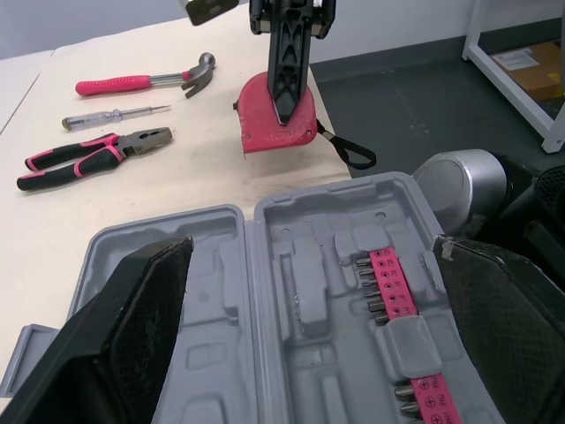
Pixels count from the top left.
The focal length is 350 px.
### distance the spot at [491, 301] and the spot at [203, 108]
[A] 0.098 m [B] 0.236 m [C] 0.152 m [D] 0.367 m
D

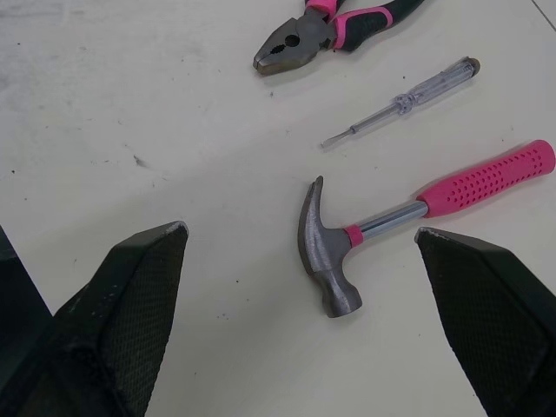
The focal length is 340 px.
### distance the spot at [79, 24] and the spot at [391, 187]
[A] 0.071 m [B] 0.041 m [C] 0.208 m [D] 0.122 m
C

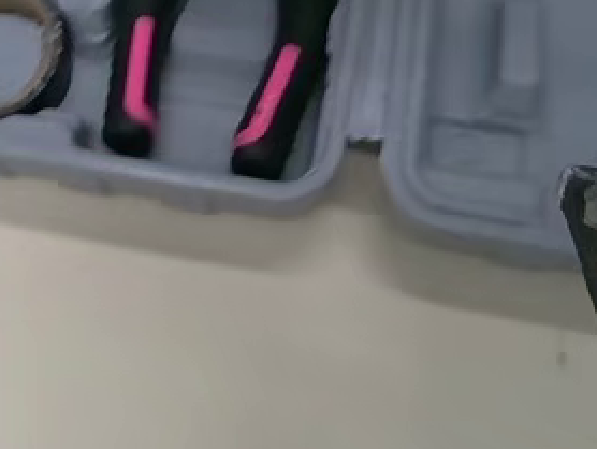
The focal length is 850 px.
### distance the spot at [510, 181] and the spot at [359, 325]
[A] 0.149 m [B] 0.084 m [C] 0.048 m
C

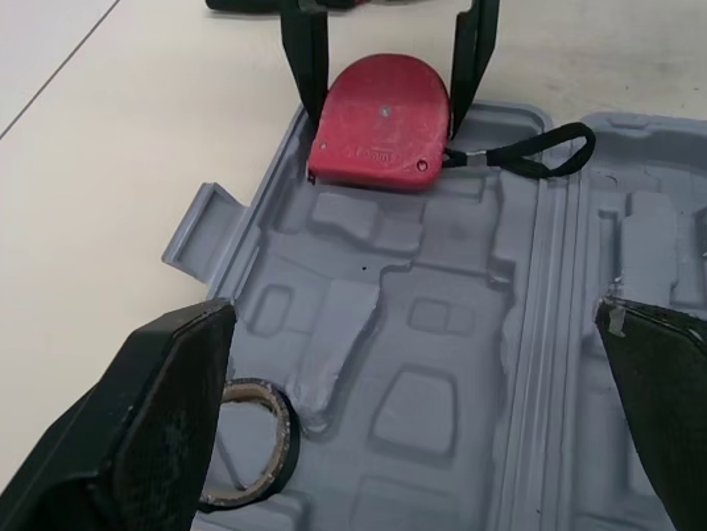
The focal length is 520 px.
### distance the spot at [660, 400] and the spot at [640, 382]
I need it in m.
0.006 m

